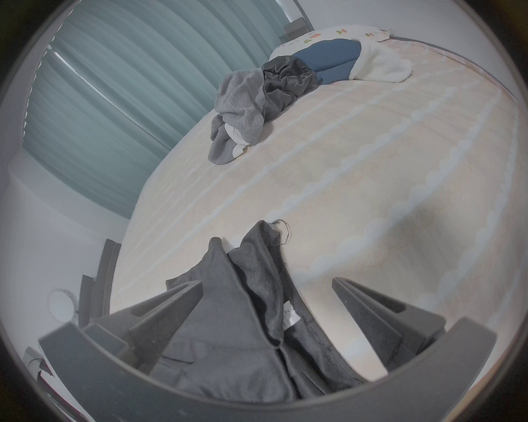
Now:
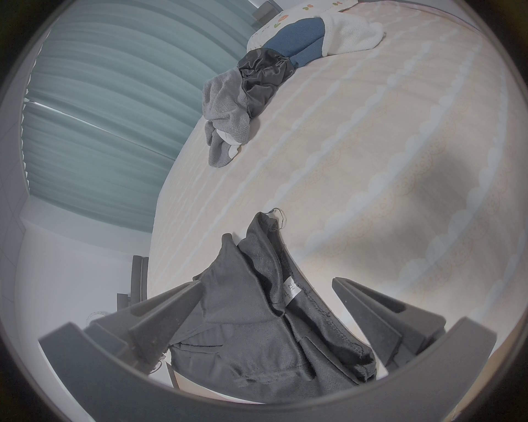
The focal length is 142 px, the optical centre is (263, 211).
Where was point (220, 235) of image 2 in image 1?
[207, 238]
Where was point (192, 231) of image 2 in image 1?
[173, 227]
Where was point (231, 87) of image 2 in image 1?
[251, 85]
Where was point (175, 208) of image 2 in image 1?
[160, 199]
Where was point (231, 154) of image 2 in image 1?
[235, 153]
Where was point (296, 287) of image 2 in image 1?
[295, 315]
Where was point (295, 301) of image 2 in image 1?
[292, 330]
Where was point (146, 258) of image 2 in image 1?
[118, 245]
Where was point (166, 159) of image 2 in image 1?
[162, 147]
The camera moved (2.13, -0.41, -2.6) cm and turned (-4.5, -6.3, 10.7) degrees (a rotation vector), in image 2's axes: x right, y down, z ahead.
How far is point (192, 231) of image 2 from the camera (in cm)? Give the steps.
Match in image 1: (173, 227)
Lens distortion: too large to triangulate
Depth ≈ 36.1 cm
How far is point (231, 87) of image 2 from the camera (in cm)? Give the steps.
Match in image 1: (251, 85)
Lens distortion: too large to triangulate
Depth ≈ 25.5 cm
